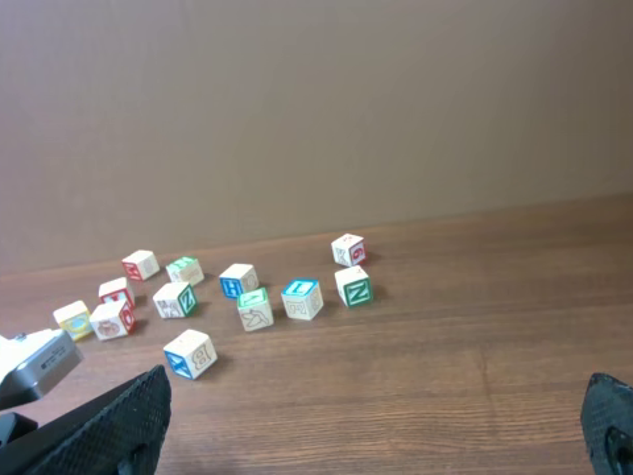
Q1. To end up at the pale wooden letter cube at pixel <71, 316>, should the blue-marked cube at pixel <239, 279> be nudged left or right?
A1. left

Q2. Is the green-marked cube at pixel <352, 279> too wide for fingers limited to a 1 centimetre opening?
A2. yes

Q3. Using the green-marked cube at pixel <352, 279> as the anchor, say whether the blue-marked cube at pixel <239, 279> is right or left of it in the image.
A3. left

